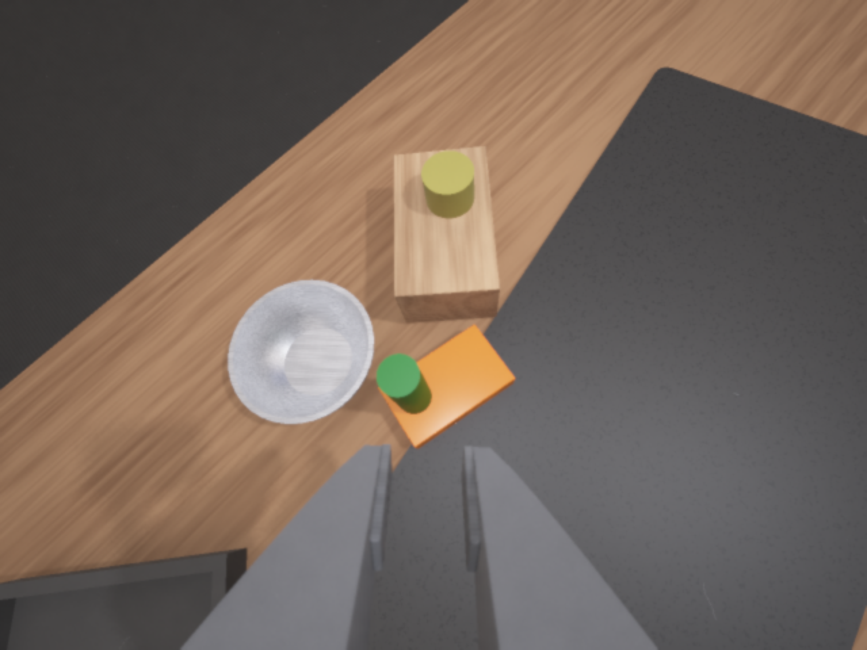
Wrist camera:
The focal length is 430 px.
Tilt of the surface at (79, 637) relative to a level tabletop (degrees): 0°
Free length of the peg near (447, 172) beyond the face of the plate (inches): 0.9 inches
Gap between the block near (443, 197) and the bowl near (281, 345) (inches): 0.7 inches
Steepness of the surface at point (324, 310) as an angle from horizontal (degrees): 52°
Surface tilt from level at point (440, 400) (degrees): 0°
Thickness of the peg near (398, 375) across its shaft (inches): 0.8 inches
